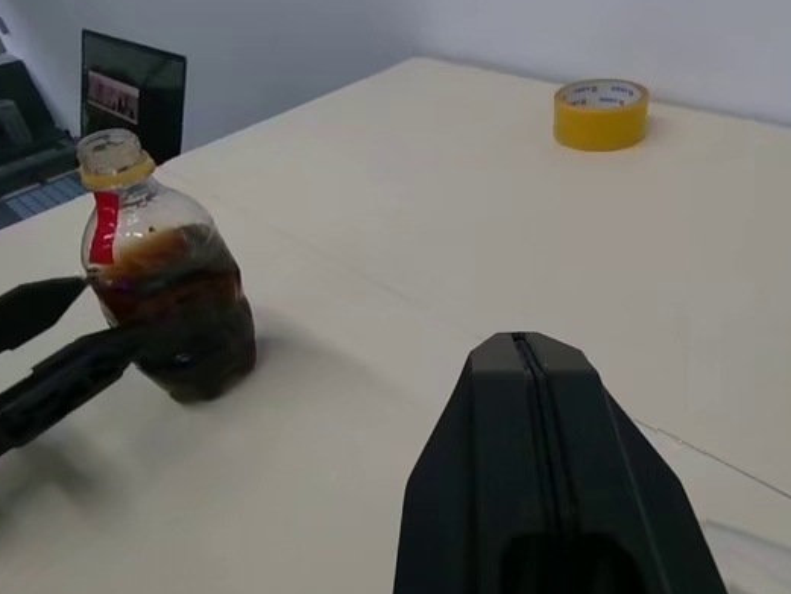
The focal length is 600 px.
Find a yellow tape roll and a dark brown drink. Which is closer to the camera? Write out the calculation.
Yellow tape roll: pixel (600, 113), depth ≈ 52.9 cm
Dark brown drink: pixel (175, 280), depth ≈ 30.0 cm
Compare the depths: 30.0 < 52.9
Answer: dark brown drink
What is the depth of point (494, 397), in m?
0.07
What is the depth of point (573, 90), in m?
0.58
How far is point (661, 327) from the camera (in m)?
0.36
